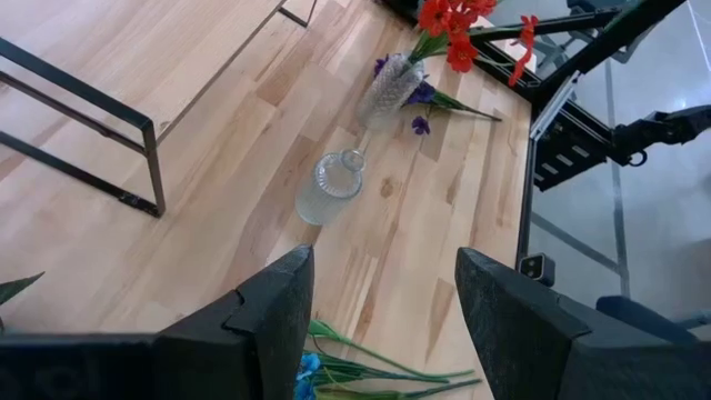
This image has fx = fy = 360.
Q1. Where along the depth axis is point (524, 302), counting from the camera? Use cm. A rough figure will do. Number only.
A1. 7

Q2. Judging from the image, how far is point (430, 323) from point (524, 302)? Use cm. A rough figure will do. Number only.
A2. 44

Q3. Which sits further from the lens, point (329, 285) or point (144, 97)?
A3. point (329, 285)

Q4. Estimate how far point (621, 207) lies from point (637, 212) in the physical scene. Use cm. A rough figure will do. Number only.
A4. 15

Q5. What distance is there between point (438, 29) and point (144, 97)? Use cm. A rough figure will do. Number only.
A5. 29

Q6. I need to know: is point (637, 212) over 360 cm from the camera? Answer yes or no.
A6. No

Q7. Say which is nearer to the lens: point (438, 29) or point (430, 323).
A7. point (438, 29)

